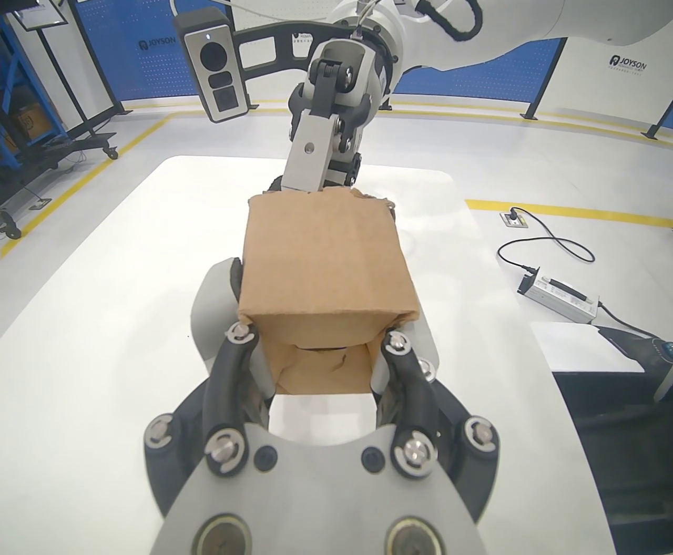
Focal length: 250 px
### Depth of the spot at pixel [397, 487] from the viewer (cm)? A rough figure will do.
about 5 cm

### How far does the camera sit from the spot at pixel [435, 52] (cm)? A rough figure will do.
about 22 cm

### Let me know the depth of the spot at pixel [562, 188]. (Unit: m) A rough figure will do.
about 1.60 m

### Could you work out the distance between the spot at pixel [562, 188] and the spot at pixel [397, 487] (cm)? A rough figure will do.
about 234 cm

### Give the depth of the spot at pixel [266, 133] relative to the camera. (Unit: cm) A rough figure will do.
about 220 cm

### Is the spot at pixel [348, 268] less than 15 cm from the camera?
yep

